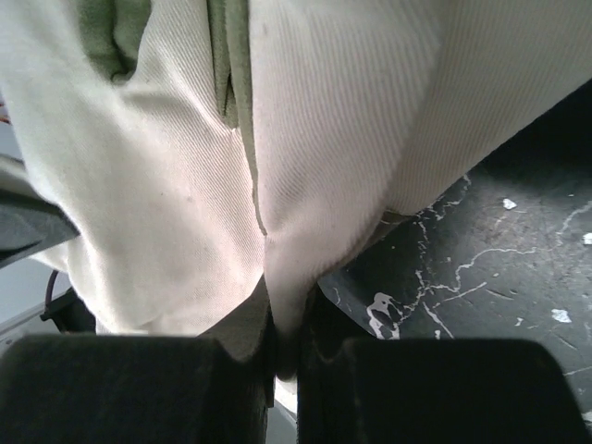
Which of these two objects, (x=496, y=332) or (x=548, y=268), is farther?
(x=496, y=332)

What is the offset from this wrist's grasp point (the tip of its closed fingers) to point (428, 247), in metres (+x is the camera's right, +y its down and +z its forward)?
(0.065, -0.009, 0.022)

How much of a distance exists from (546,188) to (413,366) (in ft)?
0.397

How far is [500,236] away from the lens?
0.466 ft

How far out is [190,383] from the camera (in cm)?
3.1

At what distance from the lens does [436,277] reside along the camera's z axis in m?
0.175

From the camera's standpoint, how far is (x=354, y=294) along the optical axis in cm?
23.0

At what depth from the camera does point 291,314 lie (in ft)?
0.312

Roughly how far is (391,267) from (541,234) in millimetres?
77

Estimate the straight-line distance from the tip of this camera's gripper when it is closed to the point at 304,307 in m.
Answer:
0.054

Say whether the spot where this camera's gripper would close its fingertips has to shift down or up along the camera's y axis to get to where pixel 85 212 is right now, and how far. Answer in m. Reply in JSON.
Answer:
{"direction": "up", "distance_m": 0.025}

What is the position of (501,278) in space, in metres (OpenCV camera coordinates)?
(0.086, 0.022, 0.150)

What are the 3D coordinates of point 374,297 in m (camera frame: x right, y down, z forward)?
(0.046, 0.043, 0.217)

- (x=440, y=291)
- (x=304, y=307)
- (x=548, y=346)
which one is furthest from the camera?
(x=440, y=291)

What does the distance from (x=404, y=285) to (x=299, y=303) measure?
11.5cm

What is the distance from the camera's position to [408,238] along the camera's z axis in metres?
0.177

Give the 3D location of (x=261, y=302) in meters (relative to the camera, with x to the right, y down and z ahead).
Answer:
(-0.010, 0.021, 0.101)

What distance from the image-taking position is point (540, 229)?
0.427 feet

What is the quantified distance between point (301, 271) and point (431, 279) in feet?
0.358

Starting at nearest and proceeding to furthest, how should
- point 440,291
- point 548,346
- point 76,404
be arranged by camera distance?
point 76,404, point 548,346, point 440,291

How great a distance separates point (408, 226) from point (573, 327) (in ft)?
0.246

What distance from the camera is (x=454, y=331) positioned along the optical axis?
18.2cm

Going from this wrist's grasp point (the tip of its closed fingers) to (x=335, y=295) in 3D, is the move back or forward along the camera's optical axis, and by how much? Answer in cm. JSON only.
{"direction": "forward", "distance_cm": 9.6}

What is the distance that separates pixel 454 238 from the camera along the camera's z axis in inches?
6.22

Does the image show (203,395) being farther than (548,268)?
No

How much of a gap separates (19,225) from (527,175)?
179 millimetres

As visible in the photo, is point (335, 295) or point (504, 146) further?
point (335, 295)
